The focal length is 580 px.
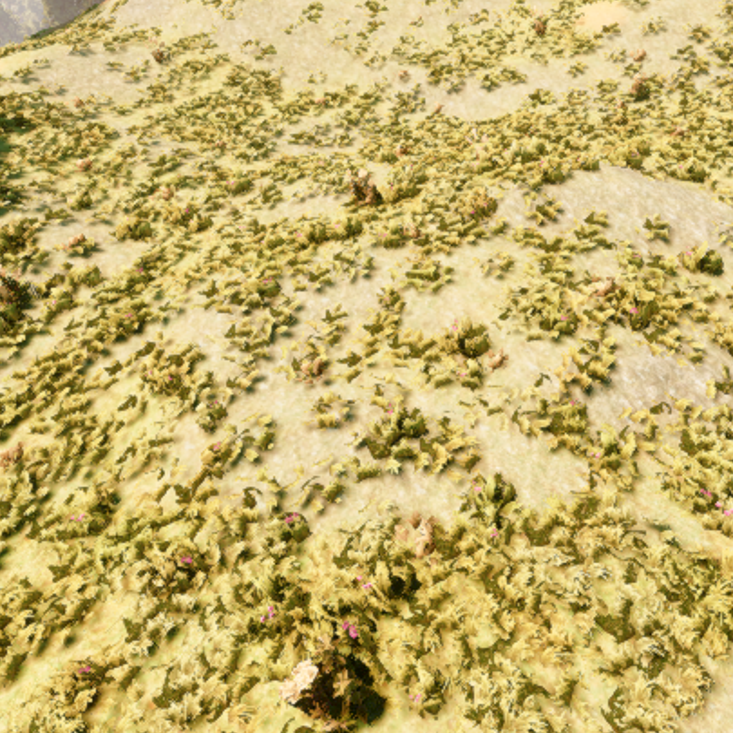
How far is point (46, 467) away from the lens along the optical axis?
8118mm

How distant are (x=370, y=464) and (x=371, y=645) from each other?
6.96ft

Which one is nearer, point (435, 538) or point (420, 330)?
point (435, 538)

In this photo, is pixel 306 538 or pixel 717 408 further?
pixel 717 408

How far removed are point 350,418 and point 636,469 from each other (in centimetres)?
369

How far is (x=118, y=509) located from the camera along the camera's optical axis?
7.72 meters

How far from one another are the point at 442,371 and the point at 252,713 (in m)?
4.65

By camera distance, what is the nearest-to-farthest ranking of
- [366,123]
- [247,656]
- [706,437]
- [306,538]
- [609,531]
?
[247,656]
[609,531]
[306,538]
[706,437]
[366,123]

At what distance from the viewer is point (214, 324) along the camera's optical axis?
9.60 meters

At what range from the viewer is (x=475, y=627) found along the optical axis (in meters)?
5.90

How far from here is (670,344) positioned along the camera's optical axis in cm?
839

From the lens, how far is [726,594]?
5853 mm

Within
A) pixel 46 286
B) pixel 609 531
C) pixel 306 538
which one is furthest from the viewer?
pixel 46 286

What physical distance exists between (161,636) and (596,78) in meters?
17.4

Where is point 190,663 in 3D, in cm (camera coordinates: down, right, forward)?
(278, -166, 603)

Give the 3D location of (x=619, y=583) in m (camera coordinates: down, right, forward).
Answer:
(2.16, 2.58, 6.06)

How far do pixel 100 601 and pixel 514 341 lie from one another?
6.20 metres

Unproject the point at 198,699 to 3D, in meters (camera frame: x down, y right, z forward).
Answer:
(2.96, -1.50, 5.76)

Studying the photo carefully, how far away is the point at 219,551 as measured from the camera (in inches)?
277

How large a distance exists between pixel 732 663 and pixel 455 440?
353 cm

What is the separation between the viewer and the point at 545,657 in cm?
559

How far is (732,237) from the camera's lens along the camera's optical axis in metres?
10.6

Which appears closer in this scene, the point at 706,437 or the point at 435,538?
the point at 435,538
